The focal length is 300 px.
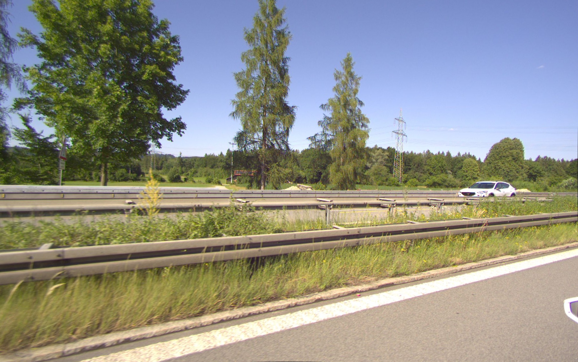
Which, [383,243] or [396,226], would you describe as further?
[383,243]

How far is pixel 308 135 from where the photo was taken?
93.8 ft

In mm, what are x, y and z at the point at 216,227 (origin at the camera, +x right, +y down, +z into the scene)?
(-1117, 638, 4435)

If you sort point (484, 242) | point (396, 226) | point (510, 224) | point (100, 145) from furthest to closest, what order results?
point (100, 145)
point (510, 224)
point (484, 242)
point (396, 226)

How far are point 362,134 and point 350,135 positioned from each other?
1027 mm

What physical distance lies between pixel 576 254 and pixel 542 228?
1.80 meters

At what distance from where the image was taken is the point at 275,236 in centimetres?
415

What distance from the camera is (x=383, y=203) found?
22.9 feet

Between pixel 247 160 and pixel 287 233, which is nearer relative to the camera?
pixel 287 233

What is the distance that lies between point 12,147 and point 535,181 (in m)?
59.5

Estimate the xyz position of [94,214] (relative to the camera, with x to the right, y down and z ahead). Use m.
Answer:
(-3.21, 0.49, 4.86)

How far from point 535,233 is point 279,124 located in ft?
54.3

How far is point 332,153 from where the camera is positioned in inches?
1011

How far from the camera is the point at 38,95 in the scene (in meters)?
14.7

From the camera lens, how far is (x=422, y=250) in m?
5.57

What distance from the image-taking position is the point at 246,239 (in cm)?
399

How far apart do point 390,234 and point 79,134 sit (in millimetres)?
16367

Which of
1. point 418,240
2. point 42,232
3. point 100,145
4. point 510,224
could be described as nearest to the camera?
point 42,232

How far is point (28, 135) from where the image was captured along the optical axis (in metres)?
17.5

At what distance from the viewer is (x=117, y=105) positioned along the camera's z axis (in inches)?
568

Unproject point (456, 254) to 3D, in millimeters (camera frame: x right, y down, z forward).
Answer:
(3191, 1319, 5712)

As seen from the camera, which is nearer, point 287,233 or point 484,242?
point 287,233

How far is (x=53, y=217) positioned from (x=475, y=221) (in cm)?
812
